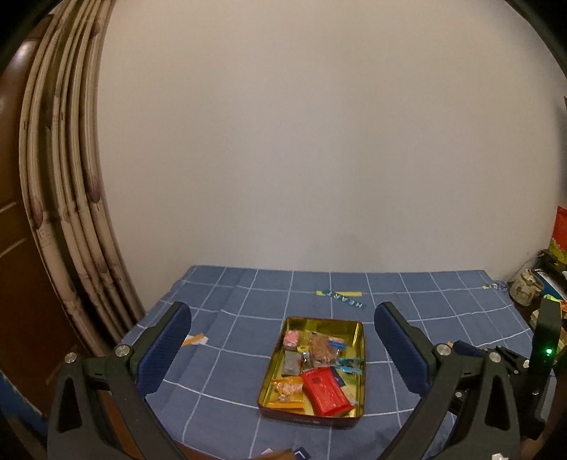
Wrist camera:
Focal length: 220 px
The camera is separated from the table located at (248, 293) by 64 centimetres.
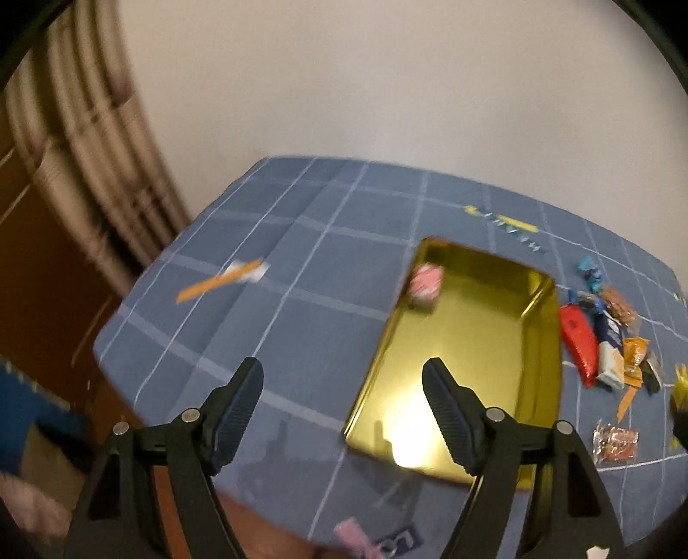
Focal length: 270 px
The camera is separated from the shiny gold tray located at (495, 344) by 25 centimetres.
